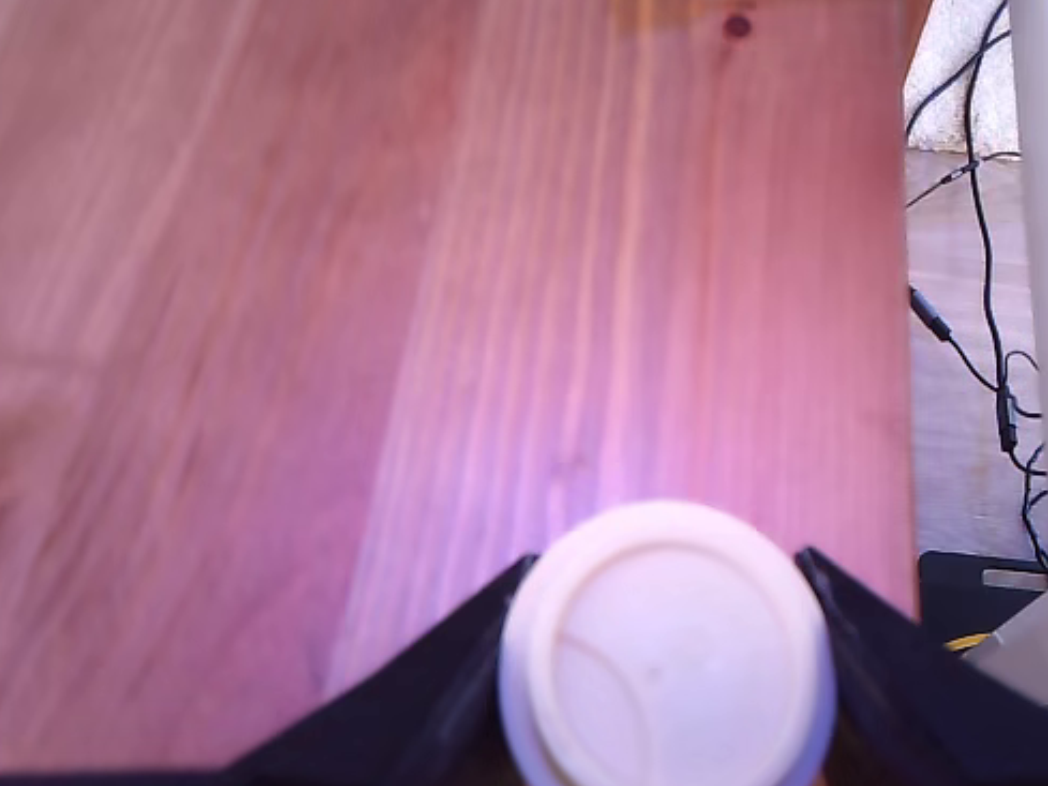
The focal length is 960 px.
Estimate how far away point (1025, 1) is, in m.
0.211
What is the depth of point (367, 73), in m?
0.187
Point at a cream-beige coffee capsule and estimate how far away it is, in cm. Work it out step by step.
Pixel: (667, 677)
Endpoints: (500, 685), (834, 685)
Size in pixels = 834 − 500 = 334 px
Physical size ≈ 3.5 cm
Depth = focal length × physical size / size in pixels = 960 × 3.5 / 334 = 10.1 cm
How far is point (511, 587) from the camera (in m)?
0.116
